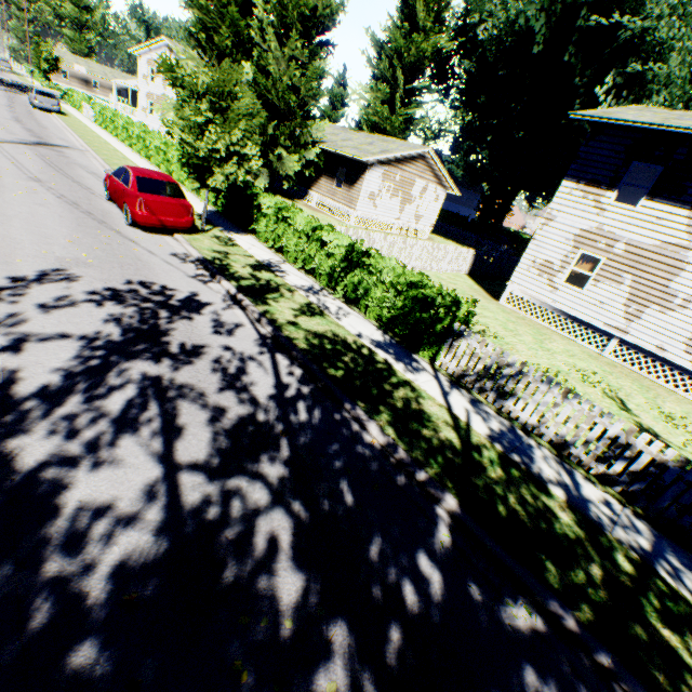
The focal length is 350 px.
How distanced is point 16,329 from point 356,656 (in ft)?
21.7

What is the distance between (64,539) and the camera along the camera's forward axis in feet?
10.7

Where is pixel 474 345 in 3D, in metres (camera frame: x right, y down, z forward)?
(3.01, -0.01, 8.14)

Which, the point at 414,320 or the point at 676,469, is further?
the point at 414,320

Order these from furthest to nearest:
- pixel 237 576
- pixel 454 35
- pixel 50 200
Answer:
pixel 454 35, pixel 50 200, pixel 237 576

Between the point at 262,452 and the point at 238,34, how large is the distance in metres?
37.1

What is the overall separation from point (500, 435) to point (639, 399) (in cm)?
806

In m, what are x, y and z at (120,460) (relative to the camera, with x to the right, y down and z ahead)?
(-2.68, 1.36, 4.11)

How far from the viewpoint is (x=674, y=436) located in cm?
964

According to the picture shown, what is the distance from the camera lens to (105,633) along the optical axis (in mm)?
2781

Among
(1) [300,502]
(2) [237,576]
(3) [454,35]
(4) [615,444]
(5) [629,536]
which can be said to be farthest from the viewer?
(3) [454,35]

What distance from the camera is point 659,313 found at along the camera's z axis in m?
13.3

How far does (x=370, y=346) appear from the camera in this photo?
28.3 ft

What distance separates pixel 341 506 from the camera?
4473 mm

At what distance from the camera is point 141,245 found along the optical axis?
33.4ft

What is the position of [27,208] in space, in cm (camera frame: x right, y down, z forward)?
(-929, -402, 1009)

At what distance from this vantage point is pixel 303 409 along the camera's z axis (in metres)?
5.94

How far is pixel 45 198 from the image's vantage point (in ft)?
37.0

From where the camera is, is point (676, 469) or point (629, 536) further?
point (676, 469)

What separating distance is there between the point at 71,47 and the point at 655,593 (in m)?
118

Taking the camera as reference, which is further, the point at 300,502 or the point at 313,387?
the point at 313,387

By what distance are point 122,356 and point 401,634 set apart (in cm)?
552

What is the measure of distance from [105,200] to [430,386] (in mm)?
13784
